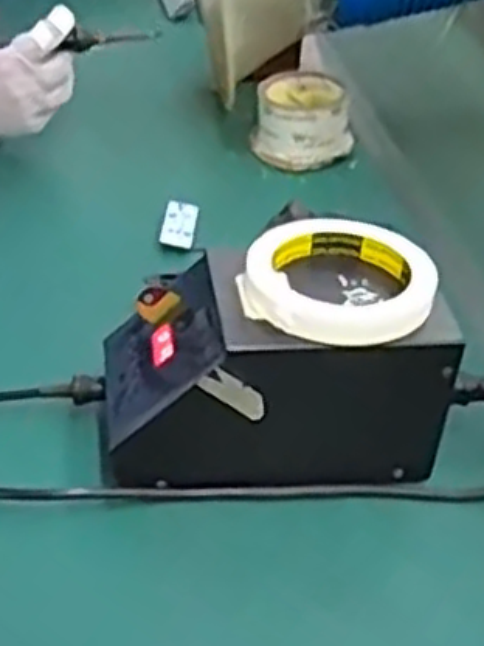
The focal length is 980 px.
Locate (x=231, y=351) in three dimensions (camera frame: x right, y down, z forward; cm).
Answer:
(-0.5, 1.5, 50.2)

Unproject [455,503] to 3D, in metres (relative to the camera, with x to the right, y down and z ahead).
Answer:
(0.120, 0.102, 0.550)

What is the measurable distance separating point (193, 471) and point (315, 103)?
0.507 meters

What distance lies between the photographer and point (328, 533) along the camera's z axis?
1.762ft

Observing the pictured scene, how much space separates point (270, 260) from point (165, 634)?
0.212 metres

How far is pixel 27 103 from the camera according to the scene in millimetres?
846

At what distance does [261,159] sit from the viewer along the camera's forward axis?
91.7 centimetres

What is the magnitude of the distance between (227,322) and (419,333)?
0.103m

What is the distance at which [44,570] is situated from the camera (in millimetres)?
519

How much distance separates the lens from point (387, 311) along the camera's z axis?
1.690 feet

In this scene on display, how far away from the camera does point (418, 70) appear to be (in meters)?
1.045

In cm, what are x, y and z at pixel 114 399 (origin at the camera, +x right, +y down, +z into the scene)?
(-7.4, 4.5, 56.5)

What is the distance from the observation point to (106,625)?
517mm

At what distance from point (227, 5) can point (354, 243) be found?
0.421m

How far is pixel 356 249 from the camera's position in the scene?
1.897ft

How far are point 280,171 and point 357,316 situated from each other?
408mm

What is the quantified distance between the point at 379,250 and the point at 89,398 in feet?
0.635

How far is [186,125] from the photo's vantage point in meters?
0.954
